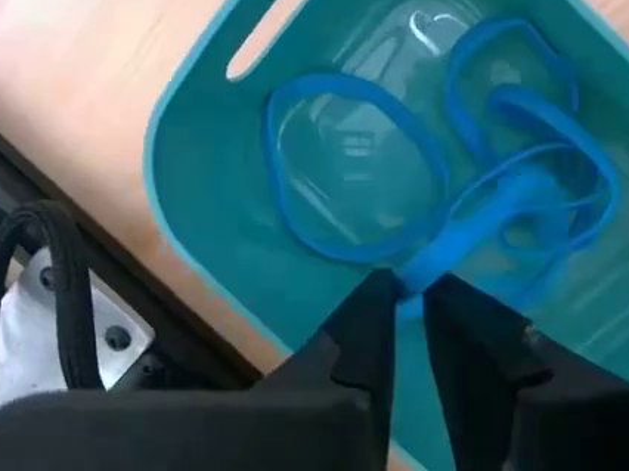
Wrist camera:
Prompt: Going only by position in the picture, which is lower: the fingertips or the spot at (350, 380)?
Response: the spot at (350, 380)

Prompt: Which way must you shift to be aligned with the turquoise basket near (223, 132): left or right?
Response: left

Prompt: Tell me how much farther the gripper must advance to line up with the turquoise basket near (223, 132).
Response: about 0.030 metres

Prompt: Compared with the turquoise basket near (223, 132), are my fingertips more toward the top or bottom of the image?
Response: bottom

